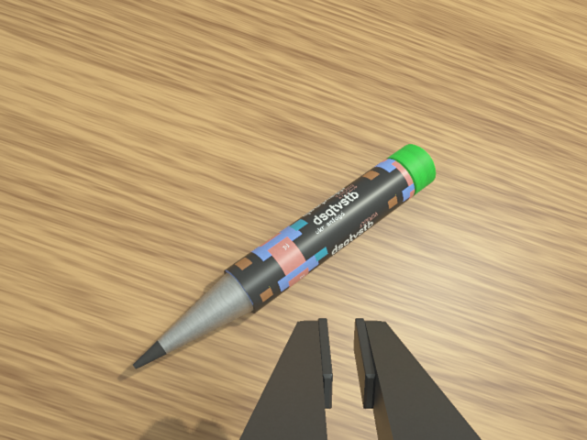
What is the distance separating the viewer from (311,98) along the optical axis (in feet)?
0.68

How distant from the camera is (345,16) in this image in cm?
22.3

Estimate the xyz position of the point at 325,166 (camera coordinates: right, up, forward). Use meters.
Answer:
(0.011, 0.019, 0.197)

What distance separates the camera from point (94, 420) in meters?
0.16

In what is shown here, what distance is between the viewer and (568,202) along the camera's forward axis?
0.21 meters

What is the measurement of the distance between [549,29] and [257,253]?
0.17 meters

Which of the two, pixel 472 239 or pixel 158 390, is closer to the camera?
pixel 158 390

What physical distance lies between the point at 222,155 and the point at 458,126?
0.302 feet

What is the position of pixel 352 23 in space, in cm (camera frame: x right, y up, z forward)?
(2.4, 8.0, 22.2)

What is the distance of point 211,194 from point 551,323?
125 millimetres

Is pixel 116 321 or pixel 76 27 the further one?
pixel 76 27

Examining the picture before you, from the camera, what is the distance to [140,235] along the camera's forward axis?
177mm

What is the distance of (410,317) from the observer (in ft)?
0.60

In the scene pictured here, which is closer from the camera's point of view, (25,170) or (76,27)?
(25,170)

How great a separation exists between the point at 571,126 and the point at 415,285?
10.0cm

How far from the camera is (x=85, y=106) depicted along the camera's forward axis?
0.19 m

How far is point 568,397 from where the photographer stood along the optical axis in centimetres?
18.1

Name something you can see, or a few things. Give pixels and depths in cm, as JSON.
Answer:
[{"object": "marker", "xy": [301, 247], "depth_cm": 16.7}]
